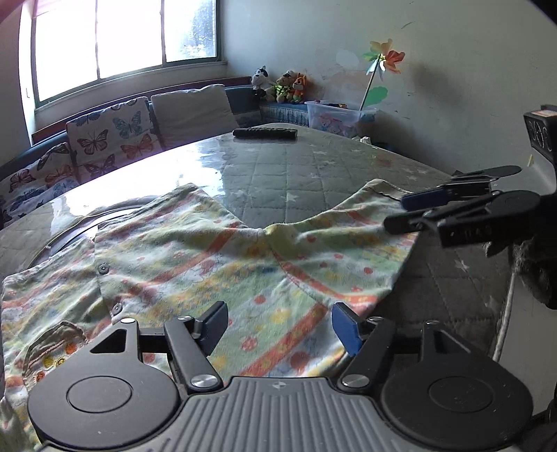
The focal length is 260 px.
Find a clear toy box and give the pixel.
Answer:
[334, 116]

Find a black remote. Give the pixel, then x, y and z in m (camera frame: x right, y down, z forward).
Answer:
(265,133), at (-0.041, -0.283, 0.610)

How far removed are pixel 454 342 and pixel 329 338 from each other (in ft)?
0.367

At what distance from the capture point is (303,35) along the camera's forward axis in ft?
5.096

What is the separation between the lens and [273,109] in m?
1.909

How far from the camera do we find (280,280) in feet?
0.732

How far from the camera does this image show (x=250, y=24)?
5.999 ft

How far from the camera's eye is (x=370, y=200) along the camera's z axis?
0.345 metres

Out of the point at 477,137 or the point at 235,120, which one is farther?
the point at 235,120

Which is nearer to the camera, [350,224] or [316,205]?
[350,224]

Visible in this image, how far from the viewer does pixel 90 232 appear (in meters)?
0.297

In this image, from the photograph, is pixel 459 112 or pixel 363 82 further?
pixel 363 82

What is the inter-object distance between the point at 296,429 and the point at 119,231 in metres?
0.335

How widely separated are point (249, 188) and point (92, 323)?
0.278 m

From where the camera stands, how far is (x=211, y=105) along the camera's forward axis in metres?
1.676

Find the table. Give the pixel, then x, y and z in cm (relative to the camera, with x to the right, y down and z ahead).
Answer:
(313, 167), at (5.8, -13.9, 44.6)

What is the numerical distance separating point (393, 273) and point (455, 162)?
148.5cm

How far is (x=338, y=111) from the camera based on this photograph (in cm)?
143.3

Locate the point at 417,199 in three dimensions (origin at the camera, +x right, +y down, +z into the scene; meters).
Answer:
(0.130, -0.044, 0.219)

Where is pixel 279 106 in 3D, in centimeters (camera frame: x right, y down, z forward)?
(-1.7, -110.7, 186.0)
